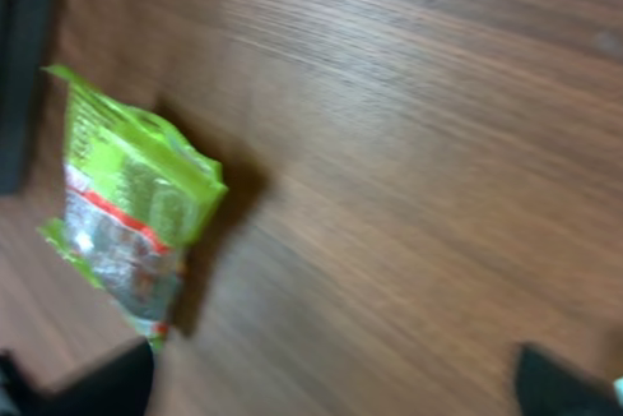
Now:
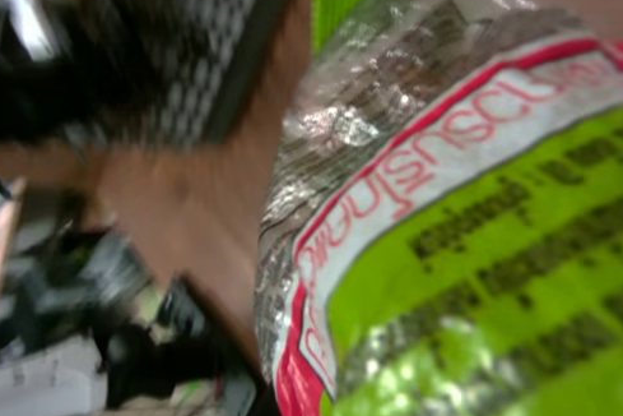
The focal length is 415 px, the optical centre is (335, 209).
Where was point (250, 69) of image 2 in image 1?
[28, 97]
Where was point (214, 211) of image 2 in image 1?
[23, 277]
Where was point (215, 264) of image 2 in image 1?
[34, 343]
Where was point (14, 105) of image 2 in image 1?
out of view
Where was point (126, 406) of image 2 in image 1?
out of view
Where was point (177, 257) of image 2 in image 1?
out of view
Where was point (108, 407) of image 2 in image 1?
out of view
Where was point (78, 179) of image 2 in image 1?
out of view
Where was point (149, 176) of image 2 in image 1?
out of view
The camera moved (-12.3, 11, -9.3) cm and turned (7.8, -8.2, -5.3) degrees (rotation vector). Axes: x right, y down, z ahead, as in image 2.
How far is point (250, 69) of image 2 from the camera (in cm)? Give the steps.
Same point in image 1: (28, 97)
Lens distortion: small
Without the rotation = (28, 97) rotated by (-7.8, 8.2, 5.3) degrees = (126, 141)
Shift in x = 126 - 250 = -124 px
Pixels from centre = 126 - 335 = -209 px
Depth = (focal length * move right - pixels from centre * move ahead) / shift = (415 * (-12.3) - (-209) * (-9.3)) / (-124) = (-5104.5 - 1943.7) / (-124) = -7048.2 / (-124) = 56.8 cm
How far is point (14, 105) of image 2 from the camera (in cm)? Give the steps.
Same point in image 1: out of view, so can't triangulate
Depth by eye: about 26.5 cm
